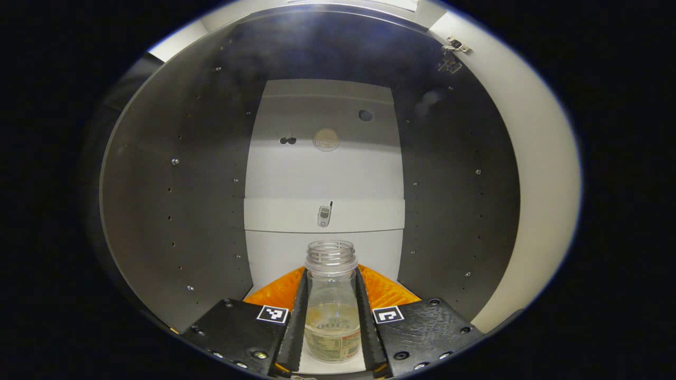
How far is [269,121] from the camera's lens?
331mm

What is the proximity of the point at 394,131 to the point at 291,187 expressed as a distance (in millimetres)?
276

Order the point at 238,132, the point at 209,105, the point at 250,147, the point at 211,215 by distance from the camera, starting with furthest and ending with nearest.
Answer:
the point at 250,147, the point at 238,132, the point at 211,215, the point at 209,105

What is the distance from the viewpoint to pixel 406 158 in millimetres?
336

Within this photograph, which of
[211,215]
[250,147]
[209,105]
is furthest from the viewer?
[250,147]

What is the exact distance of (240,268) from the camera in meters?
0.25

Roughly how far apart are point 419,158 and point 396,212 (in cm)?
13.8

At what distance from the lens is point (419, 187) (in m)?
0.29

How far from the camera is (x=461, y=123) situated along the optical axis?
0.16m

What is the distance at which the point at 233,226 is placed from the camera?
0.25 m

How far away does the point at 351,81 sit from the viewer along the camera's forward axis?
36.3cm

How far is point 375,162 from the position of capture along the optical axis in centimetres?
35.0

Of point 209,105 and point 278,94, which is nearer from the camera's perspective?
point 209,105

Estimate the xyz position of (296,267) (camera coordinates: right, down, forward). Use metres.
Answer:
(-0.081, 0.180, 0.306)

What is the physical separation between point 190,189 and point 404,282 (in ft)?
1.39

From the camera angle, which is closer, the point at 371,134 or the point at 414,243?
the point at 414,243

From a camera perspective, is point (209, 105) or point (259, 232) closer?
point (209, 105)

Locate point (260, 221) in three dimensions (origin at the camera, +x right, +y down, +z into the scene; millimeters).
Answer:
(-149, 71, 305)

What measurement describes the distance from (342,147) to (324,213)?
159 mm

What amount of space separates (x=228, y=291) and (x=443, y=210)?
0.38m

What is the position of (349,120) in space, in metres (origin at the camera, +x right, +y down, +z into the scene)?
(0.031, -0.181, 0.356)

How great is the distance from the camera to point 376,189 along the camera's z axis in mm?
343

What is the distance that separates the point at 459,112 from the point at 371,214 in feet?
0.87
